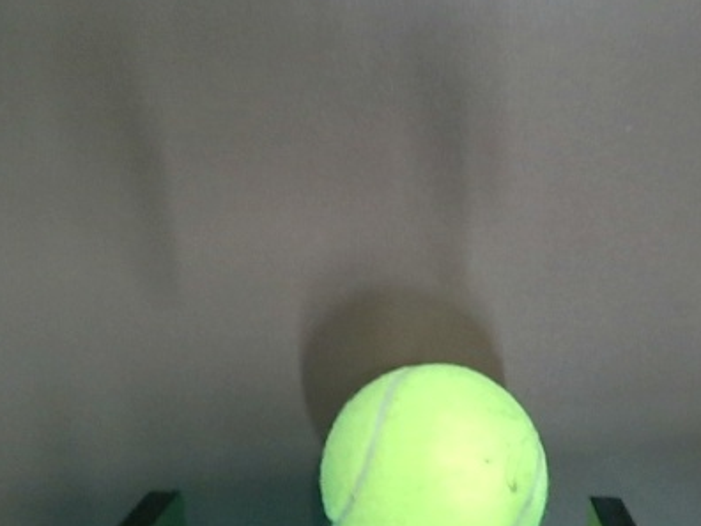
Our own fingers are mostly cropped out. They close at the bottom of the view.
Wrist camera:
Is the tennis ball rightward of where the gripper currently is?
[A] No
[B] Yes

[B] Yes

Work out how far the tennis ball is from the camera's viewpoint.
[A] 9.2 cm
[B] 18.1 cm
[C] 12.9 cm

[B] 18.1 cm

